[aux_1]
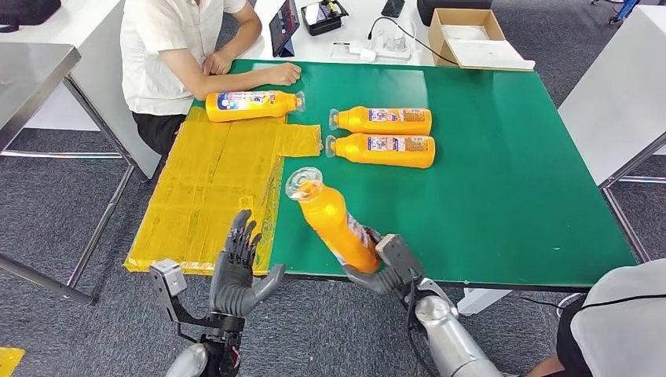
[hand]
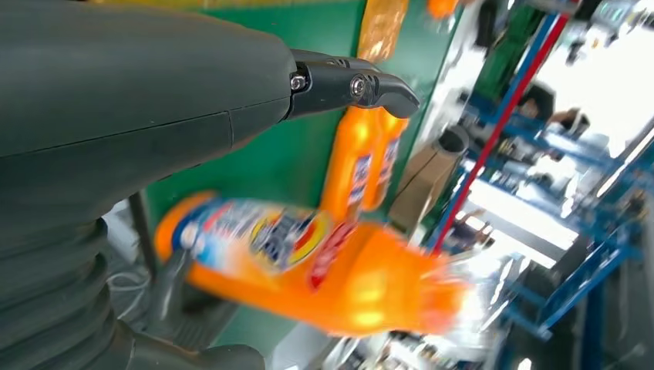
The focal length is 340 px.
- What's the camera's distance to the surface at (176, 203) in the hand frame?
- 14.1 inches
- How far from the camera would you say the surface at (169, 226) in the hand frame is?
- 13.7 inches
